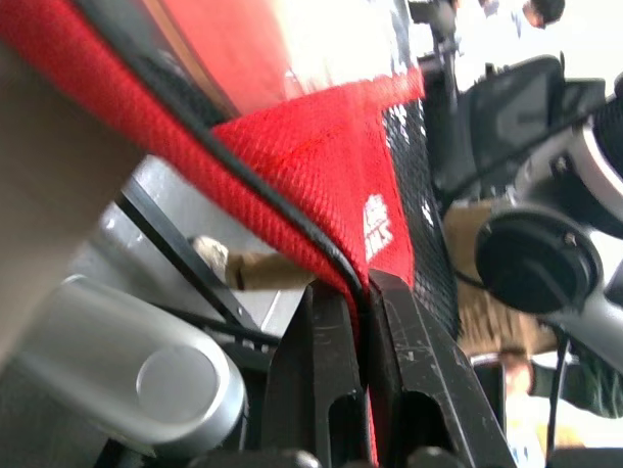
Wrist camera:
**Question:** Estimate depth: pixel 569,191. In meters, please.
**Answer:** approx. 0.207 meters

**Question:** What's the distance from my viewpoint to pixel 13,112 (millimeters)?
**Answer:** approx. 87 millimeters

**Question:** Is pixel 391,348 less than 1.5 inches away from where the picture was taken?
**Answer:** no

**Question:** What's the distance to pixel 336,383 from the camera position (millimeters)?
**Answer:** approx. 60 millimeters

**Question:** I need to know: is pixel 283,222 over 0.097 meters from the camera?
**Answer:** no

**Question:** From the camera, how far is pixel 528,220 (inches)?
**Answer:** approx. 8.5 inches

